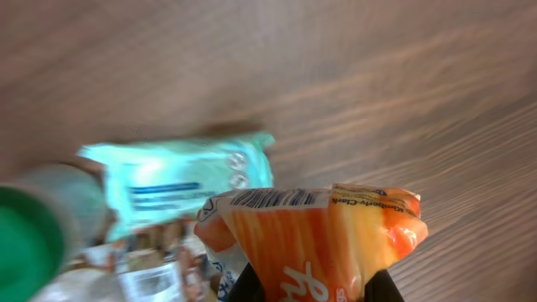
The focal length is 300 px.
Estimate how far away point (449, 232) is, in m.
0.285
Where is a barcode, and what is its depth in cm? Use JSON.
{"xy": [254, 198], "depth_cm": 8.9}
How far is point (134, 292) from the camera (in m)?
0.208
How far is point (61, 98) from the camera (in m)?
0.209
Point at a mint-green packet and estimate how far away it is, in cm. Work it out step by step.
Pixel: (165, 175)
Edge pixels: (106, 191), (272, 139)
Apparent size = sqrt((272 - 106)^2 + (191 - 139)^2) = 174 px
Real size: about 12.3 cm
Distance from the camera = focal length * real size / apparent size = 300 * 12.3 / 174 = 21.2 cm
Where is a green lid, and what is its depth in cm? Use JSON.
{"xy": [31, 238], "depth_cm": 14.6}
